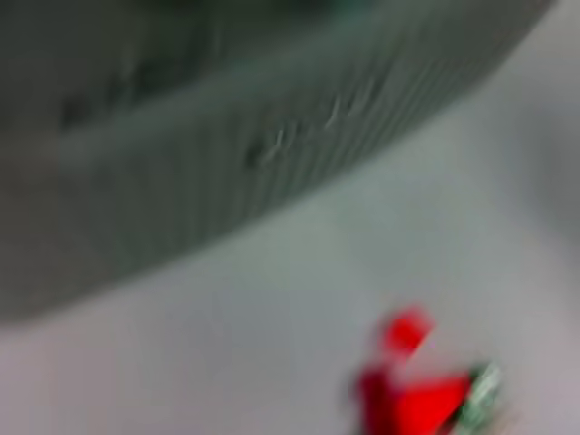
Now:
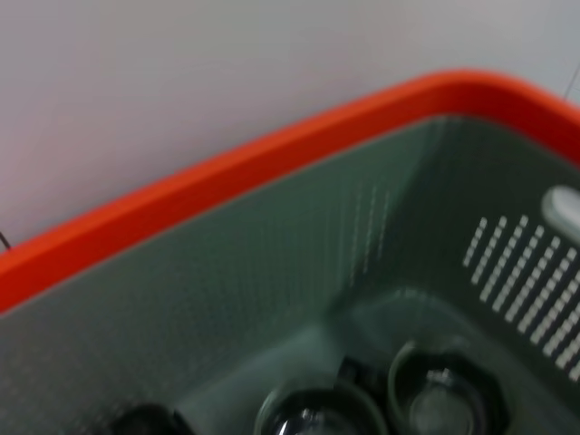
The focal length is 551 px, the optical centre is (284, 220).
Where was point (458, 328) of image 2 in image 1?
out of view
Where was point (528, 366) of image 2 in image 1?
out of view
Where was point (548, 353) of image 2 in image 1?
out of view
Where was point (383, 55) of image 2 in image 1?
out of view
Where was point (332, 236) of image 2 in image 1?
out of view
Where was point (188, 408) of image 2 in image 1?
out of view
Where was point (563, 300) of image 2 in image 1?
out of view
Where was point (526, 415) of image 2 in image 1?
out of view
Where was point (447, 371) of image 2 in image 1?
out of view
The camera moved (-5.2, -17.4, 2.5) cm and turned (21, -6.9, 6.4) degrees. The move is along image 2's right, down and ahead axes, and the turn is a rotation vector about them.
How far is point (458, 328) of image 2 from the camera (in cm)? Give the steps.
Match in image 1: out of view, so can't triangulate
Depth ~ 39.3 cm
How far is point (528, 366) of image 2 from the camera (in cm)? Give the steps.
Match in image 1: out of view, so can't triangulate
Depth ~ 36.8 cm
